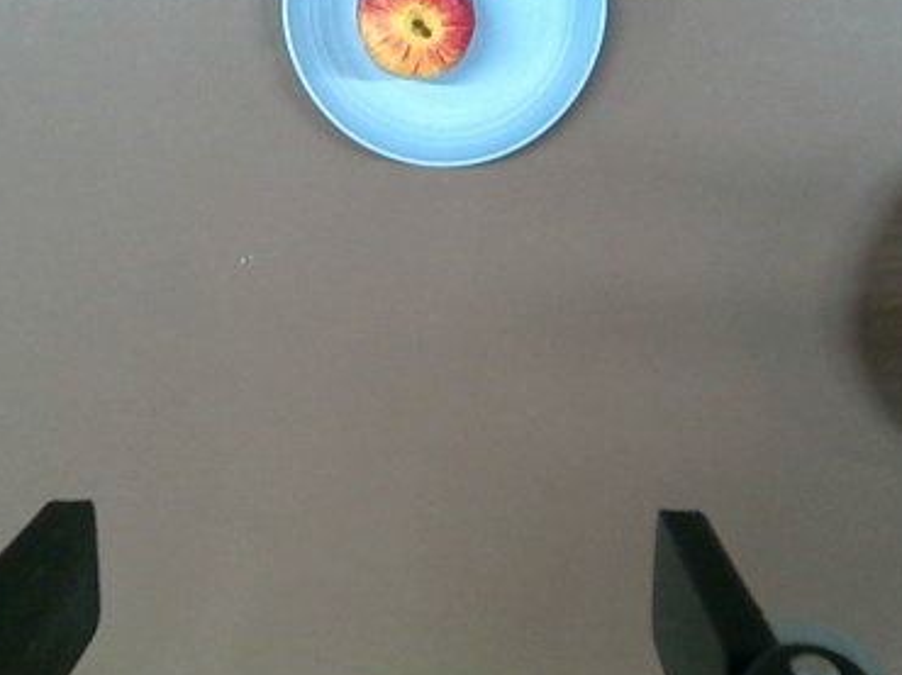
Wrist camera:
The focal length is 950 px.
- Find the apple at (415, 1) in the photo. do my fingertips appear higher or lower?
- In the photo, the fingertips appear lower than the apple at (415, 1).
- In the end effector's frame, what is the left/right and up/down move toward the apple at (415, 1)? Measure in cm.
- Shift 0.2 cm to the left and 14.6 cm up.
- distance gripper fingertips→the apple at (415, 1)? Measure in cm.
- About 41.4 cm from the apple at (415, 1).
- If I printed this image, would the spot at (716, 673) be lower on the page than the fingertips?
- Yes.
